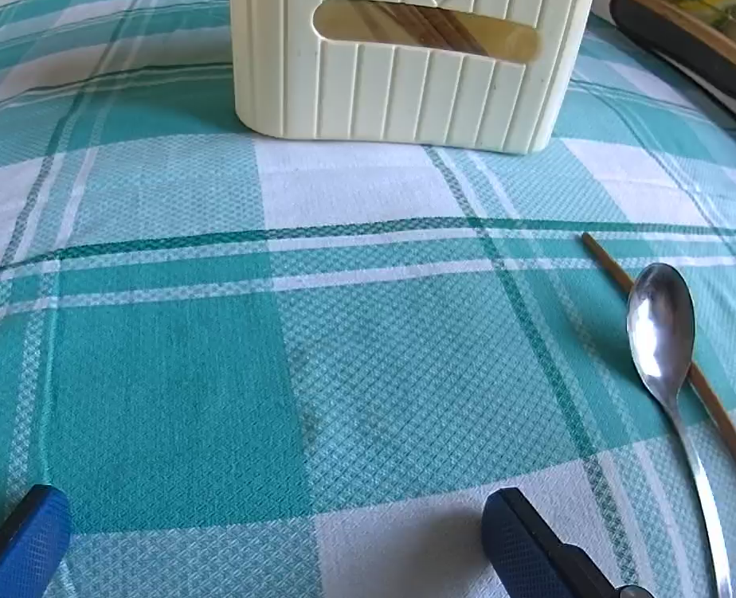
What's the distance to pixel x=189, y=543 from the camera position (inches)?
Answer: Roughly 3.8 in.
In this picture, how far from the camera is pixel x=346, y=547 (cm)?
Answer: Roughly 10.3 cm from the viewpoint.
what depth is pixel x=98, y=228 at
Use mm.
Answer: The camera is 161 mm from pixel x=98, y=228.
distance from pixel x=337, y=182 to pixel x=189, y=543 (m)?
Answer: Just about 0.145 m.
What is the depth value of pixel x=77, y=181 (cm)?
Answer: 17.9 cm from the camera.
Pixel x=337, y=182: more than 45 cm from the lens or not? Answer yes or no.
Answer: no
